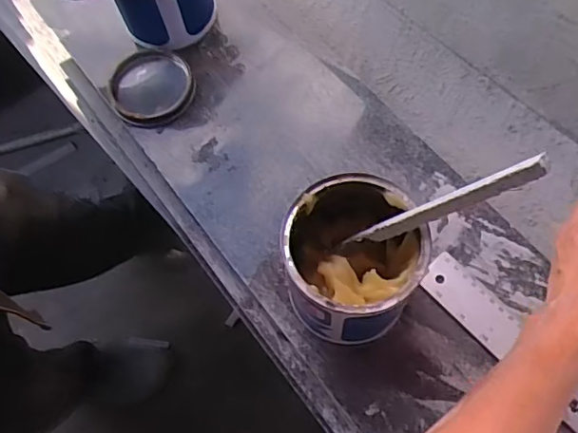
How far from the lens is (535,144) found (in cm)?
58.5

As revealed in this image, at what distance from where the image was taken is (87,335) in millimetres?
1298

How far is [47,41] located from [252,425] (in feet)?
3.423

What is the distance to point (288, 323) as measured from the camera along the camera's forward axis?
473 mm

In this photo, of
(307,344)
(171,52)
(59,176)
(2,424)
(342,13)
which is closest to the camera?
(307,344)

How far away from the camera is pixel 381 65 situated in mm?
641

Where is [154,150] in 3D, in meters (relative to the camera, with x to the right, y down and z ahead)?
(-0.136, -0.067, 0.548)

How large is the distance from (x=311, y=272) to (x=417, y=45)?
14.68 inches

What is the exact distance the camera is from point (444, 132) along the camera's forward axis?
1.993 feet

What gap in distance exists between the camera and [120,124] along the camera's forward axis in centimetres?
57.2

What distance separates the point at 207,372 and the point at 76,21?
3.080 feet

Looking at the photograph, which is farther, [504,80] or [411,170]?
[504,80]

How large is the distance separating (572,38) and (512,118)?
0.123 m

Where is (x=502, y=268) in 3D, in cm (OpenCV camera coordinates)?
(18.8, 4.6, 47.9)

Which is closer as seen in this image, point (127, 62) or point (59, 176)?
point (127, 62)

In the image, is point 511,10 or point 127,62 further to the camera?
point 127,62

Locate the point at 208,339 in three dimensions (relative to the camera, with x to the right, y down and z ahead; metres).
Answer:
(-0.199, 0.304, 1.343)

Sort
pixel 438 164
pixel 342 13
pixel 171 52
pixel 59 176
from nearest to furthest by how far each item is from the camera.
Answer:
pixel 438 164, pixel 171 52, pixel 342 13, pixel 59 176

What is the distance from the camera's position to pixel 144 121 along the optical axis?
0.554 meters

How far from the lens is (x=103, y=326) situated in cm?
135.4

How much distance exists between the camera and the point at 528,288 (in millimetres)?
470

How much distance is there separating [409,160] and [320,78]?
0.444 ft

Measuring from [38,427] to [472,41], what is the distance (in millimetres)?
941
